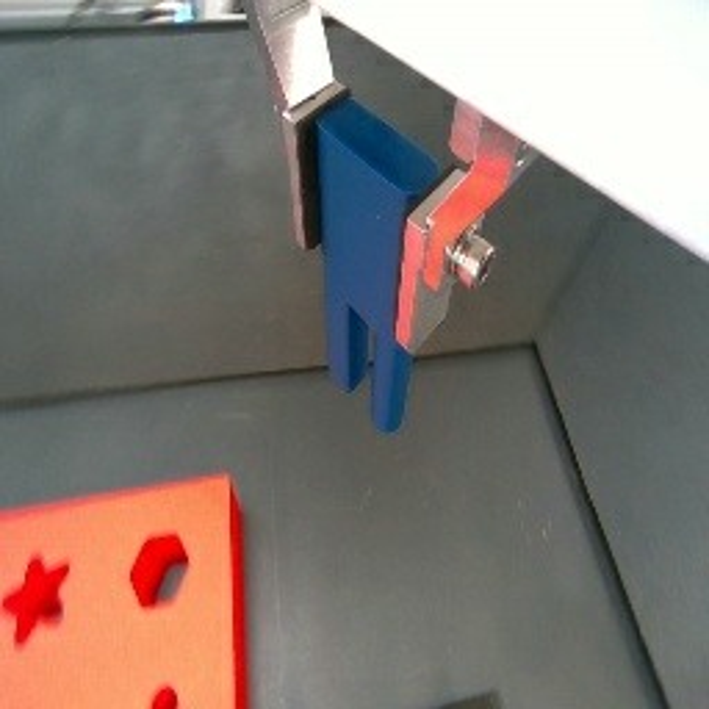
Estimate depth: the spot at pixel (408, 433).
Answer: 14.5 inches.
What's the z-distance of the spot at pixel (361, 580) from the camera?
Answer: Looks like 12.4 inches.
Between the spot at pixel (145, 51) and the spot at pixel (690, 519), how far is it?
Answer: My estimate is 18.4 inches.
How far is the spot at pixel (491, 488) from me, looking through this camera?
Answer: Roughly 13.8 inches from the viewpoint.
